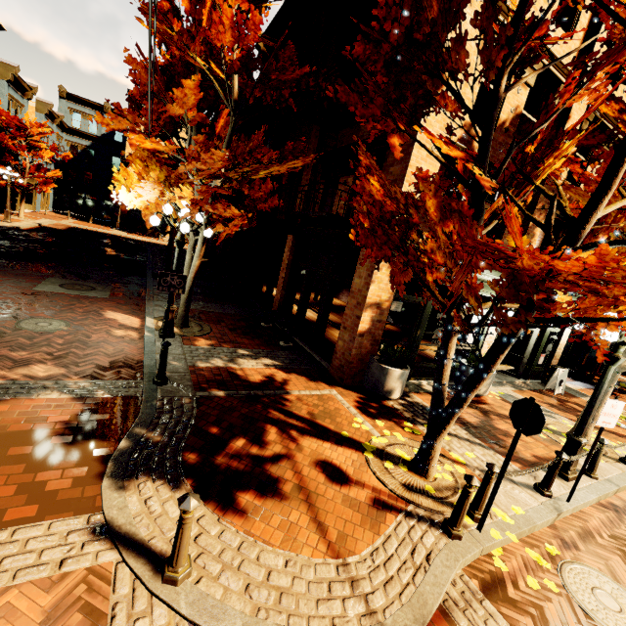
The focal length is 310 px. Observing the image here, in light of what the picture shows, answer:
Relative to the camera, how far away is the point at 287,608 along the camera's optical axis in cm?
297

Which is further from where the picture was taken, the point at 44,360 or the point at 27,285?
the point at 27,285

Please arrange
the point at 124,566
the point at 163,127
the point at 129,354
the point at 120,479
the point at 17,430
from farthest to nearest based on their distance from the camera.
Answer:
the point at 163,127
the point at 129,354
the point at 17,430
the point at 120,479
the point at 124,566

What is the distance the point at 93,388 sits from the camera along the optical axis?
568 centimetres

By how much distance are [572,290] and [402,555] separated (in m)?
3.62

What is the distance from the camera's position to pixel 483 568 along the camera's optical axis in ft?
13.0

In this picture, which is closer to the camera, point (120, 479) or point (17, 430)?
point (120, 479)

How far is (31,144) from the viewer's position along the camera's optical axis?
26.5 metres

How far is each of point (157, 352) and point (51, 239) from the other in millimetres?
19233

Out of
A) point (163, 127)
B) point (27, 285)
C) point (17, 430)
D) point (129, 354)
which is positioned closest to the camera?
point (17, 430)

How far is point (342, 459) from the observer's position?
17.1ft

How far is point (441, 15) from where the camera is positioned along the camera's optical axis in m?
4.16

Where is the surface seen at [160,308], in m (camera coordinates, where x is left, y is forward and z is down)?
(5.27, 10.84, -0.15)

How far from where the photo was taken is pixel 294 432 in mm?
5602

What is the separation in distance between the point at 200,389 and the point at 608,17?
939cm

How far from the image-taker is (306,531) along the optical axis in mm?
3854

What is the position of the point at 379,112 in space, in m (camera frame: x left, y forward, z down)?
(-0.87, 4.11, -2.63)

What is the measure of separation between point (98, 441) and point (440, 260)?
5.59 metres

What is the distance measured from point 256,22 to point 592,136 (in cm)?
852

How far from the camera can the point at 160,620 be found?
269 cm

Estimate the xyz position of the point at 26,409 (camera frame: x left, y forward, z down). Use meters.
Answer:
(4.37, 4.78, 1.47)

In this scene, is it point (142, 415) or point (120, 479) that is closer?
point (120, 479)

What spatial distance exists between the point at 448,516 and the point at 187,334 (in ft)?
24.8
